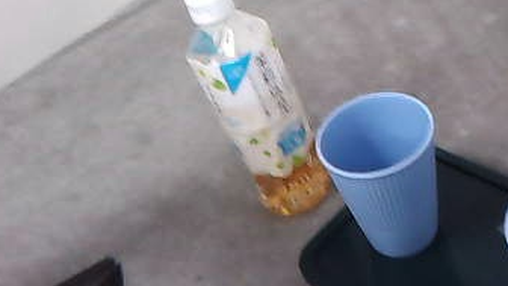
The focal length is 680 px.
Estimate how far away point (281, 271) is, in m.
0.54
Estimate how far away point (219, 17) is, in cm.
47.7
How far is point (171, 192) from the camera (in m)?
0.65
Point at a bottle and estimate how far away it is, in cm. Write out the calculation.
Pixel: (233, 55)
Endpoints: (218, 115), (287, 78)
Span in the image = √((287 - 218)² + (115 - 78)²) = 78 px
Actual span ≈ 6.0 cm
Distance from the camera = focal length × actual span / span in the image = 680 × 6.0 / 78 = 52.3 cm
